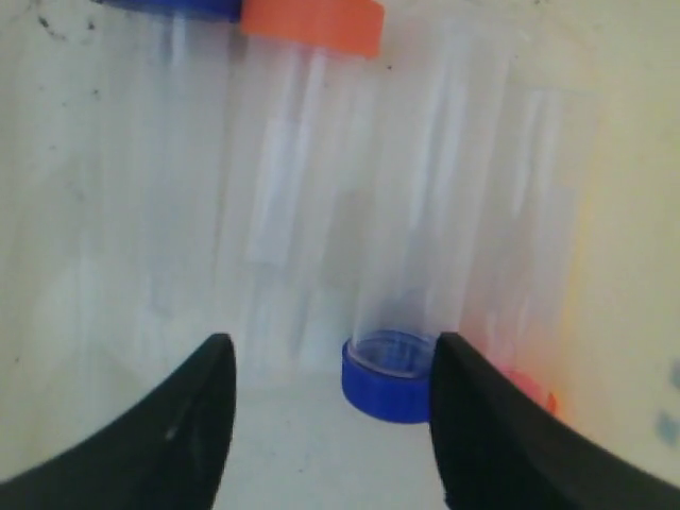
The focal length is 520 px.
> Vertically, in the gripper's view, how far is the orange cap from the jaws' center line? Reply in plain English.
Jog 0.075 m up.
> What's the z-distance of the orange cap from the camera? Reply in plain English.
Approximately 0.124 m.
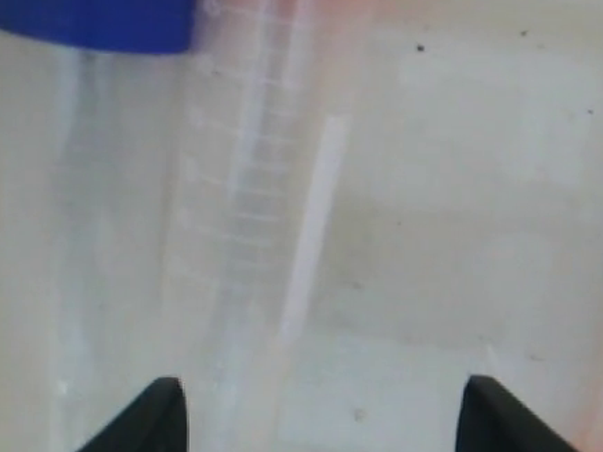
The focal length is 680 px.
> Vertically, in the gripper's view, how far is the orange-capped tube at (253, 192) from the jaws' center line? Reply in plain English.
Jog 0.034 m up.
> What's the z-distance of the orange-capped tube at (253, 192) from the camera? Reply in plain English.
Approximately 0.138 m.
